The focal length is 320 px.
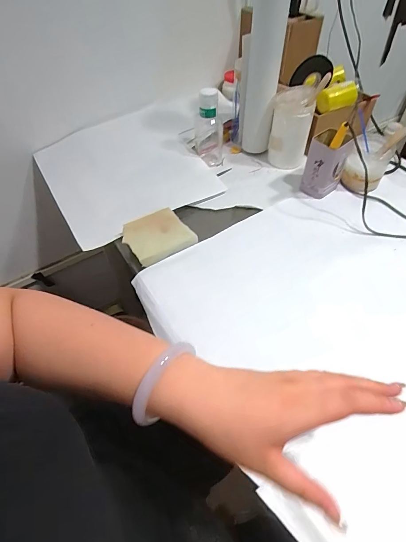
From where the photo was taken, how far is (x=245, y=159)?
783mm

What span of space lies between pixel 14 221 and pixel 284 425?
2.620ft

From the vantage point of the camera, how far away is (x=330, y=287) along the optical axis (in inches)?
21.89

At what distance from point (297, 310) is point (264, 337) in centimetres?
7.7

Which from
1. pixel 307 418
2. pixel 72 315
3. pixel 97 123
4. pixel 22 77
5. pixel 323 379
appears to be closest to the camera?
pixel 307 418

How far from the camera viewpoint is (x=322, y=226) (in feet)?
2.047

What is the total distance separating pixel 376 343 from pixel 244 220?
317 millimetres

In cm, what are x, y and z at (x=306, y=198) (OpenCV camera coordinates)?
(22.2, -15.4, 67.7)

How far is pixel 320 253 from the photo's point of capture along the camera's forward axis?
585 millimetres

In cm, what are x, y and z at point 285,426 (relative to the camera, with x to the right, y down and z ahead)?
(6.4, 12.0, 24.4)

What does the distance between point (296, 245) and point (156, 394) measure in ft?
1.374

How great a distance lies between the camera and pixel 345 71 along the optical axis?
78.0 cm

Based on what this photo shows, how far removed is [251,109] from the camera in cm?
72.3

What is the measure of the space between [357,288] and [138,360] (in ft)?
1.341

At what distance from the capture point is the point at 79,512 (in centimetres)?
22.3

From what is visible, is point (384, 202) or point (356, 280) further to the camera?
point (384, 202)

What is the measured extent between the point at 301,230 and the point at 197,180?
12.38 inches

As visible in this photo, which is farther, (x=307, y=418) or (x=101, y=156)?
(x=101, y=156)

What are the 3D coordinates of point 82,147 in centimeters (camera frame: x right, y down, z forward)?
(-30.2, -31.0, 79.8)

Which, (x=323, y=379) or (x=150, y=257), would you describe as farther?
(x=150, y=257)

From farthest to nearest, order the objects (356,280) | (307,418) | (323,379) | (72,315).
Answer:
(356,280)
(72,315)
(323,379)
(307,418)

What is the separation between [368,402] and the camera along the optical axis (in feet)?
0.830

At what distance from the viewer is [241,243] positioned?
610 millimetres
